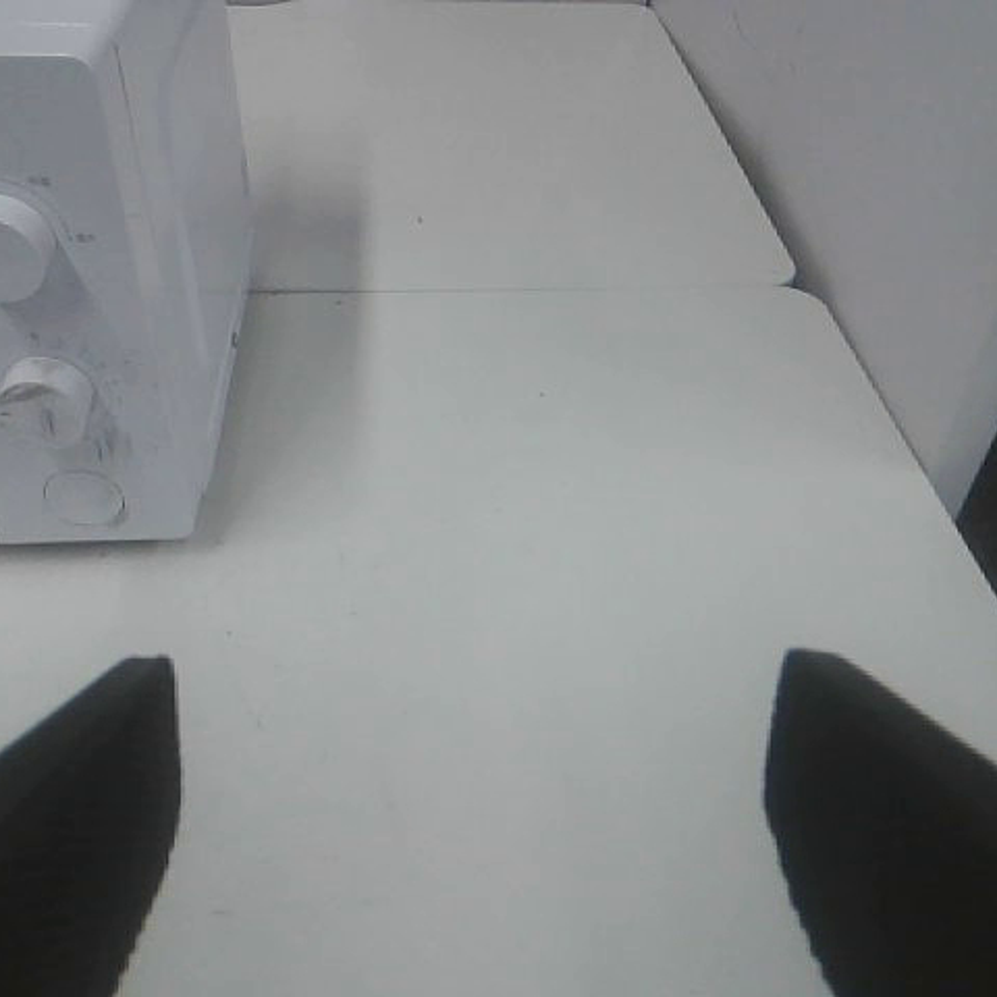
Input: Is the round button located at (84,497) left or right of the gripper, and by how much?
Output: 17.5 centimeters left
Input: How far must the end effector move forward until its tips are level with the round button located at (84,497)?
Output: 35.2 centimeters
